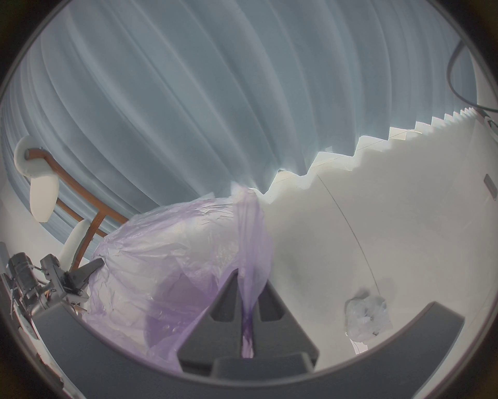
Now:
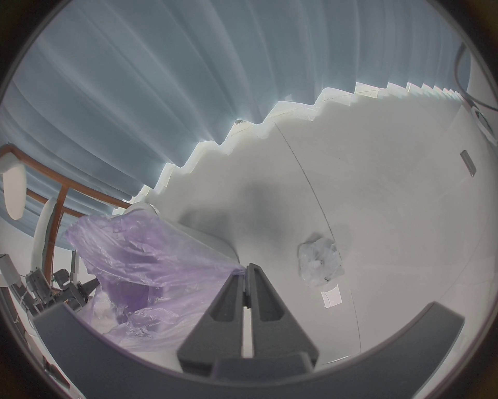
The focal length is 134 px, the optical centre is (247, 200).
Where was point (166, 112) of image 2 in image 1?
[213, 156]
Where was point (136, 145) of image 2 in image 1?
[178, 183]
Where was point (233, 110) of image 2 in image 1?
[276, 159]
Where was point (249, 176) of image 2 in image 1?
[294, 228]
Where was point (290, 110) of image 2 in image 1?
[330, 159]
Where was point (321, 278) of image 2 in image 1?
[369, 333]
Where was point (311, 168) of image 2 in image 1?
[356, 221]
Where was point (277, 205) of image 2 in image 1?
[325, 261]
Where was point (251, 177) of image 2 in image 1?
[297, 229]
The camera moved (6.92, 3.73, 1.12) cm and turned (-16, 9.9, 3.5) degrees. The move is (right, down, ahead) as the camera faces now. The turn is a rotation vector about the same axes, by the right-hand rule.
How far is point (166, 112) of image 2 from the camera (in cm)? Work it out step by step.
In image 1: (213, 156)
Lens distortion: too large to triangulate
Depth ≈ 38.4 cm
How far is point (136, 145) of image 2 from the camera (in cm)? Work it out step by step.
In image 1: (178, 183)
Lens distortion: too large to triangulate
Depth ≈ 44.5 cm
